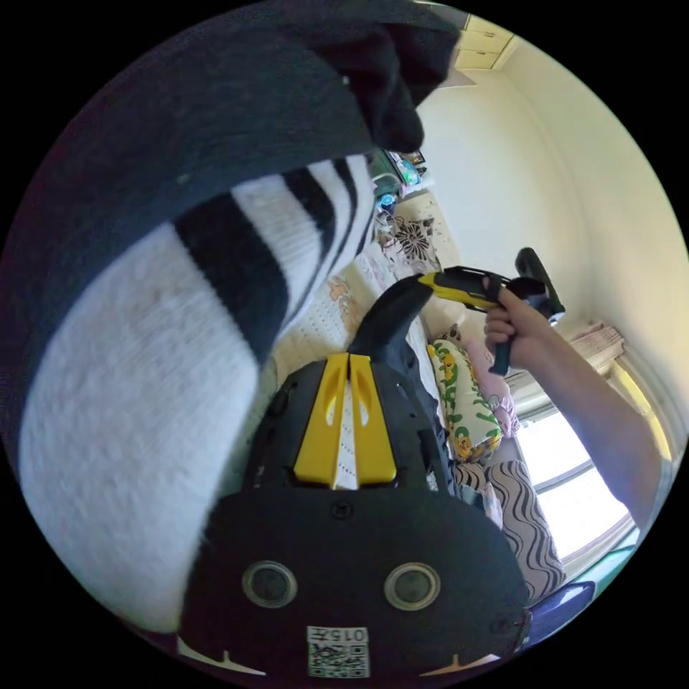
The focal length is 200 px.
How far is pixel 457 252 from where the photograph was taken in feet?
5.947

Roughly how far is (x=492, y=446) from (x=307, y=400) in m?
1.671

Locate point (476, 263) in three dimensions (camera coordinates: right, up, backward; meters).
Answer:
(1.441, 0.993, -1.859)

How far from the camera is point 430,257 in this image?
1.595m

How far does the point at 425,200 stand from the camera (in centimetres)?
159.1

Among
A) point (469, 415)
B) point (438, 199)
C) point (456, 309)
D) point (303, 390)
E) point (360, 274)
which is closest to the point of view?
point (303, 390)

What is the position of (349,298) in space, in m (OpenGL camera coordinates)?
(0.002, 0.063, -0.235)

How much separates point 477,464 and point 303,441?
1.662 meters

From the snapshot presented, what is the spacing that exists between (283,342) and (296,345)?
0.011m

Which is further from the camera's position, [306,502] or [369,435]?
[369,435]

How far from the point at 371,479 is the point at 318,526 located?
2.5cm

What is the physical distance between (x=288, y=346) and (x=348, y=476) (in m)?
0.100

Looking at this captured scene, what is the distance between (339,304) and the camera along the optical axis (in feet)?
0.668

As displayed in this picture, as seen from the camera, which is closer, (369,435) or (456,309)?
(369,435)

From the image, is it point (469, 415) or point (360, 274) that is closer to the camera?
point (360, 274)

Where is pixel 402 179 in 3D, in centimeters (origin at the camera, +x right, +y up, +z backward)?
(46.0, 142.5, -127.0)

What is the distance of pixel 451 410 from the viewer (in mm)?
1301

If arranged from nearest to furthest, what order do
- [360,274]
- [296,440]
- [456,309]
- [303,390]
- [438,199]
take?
[296,440], [303,390], [360,274], [438,199], [456,309]

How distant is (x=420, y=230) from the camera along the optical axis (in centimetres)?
149.3

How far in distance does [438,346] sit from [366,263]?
4.656 feet

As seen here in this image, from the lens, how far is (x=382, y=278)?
0.571 metres

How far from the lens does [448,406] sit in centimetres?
133.0

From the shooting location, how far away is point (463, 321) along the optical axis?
214.0cm
